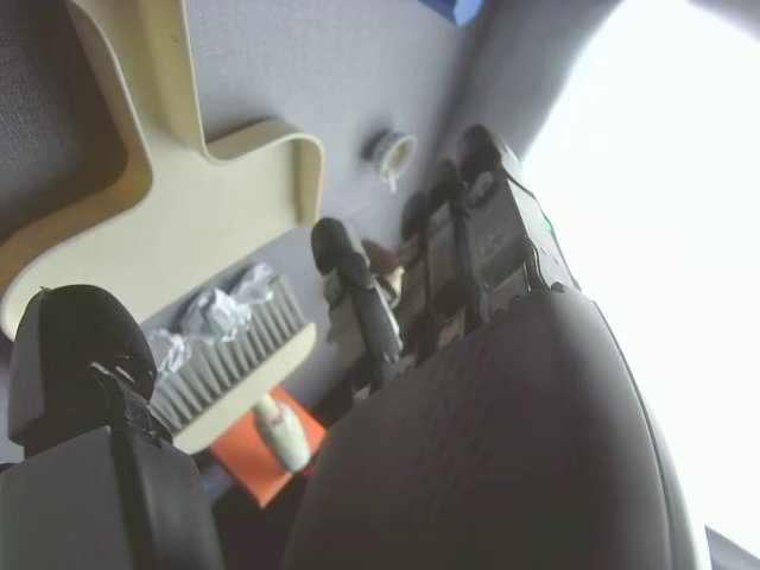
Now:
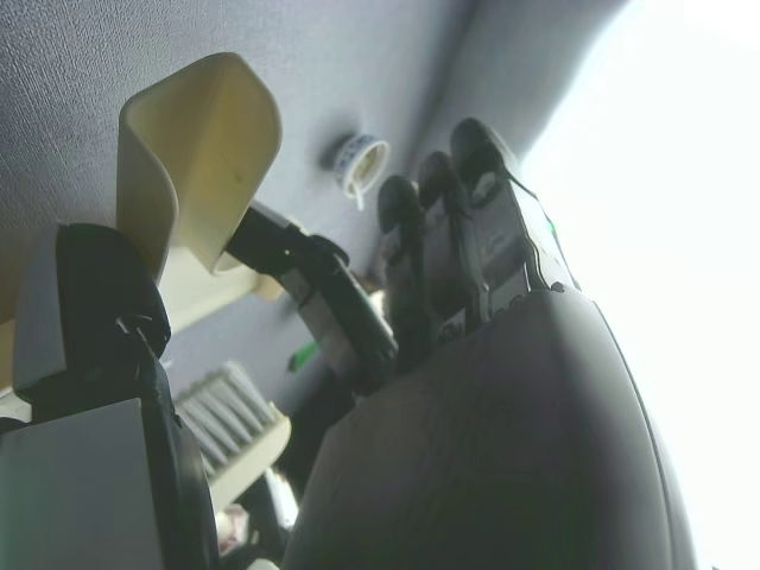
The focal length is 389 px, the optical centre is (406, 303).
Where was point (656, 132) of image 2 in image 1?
[636, 123]
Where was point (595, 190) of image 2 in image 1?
[590, 174]
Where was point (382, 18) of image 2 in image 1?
[410, 43]
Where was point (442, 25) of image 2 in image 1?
[457, 43]
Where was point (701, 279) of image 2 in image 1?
[687, 250]
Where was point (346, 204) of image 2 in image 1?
[381, 190]
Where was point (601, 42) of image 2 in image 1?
[585, 51]
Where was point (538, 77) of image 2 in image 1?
[537, 81]
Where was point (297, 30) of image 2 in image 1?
[350, 58]
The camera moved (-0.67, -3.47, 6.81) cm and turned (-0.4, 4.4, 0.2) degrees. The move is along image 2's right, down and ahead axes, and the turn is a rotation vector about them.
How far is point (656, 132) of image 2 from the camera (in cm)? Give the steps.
Same point in image 1: (636, 123)
Lens distortion: small
Without the rotation = (636, 123) rotated by (0.4, -4.4, -0.2) degrees = (597, 126)
Disparity in x = 597 - 656 = -59 px
Pixels from centre = 597 - 406 = 191 px
Depth = (focal length * move right - pixels from centre * move ahead) / disparity = (389 * (-0.67) - 191 * 6.81) / (-59) = (-260.63 - 1300.71) / (-59) = -1561.34 / (-59) = 26.5 cm
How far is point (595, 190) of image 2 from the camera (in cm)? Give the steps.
Same point in image 1: (590, 174)
Lens distortion: small
Without the rotation = (590, 174) rotated by (0.4, -4.4, -0.2) degrees = (555, 175)
Disparity in x = 555 - 595 = -40 px
Pixels from centre = 555 - 406 = 149 px
Depth = (focal length * move right - pixels from centre * move ahead) / disparity = (389 * (-0.67) - 149 * 6.81) / (-40) = (-260.63 - 1014.69) / (-40) = -1275.32 / (-40) = 31.9 cm
